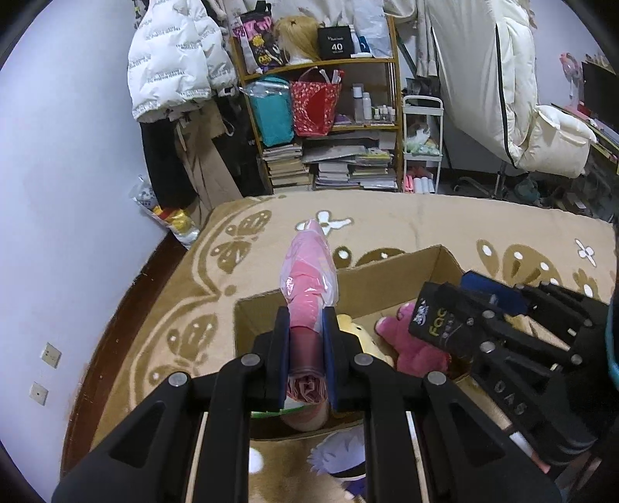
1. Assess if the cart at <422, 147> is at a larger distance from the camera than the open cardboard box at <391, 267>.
yep
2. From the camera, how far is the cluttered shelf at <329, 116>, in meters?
0.894 m
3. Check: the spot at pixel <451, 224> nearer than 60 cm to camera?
yep
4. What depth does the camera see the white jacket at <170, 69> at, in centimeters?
52.7 cm
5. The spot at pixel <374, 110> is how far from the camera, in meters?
0.975 m
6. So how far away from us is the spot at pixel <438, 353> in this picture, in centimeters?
21.3 cm
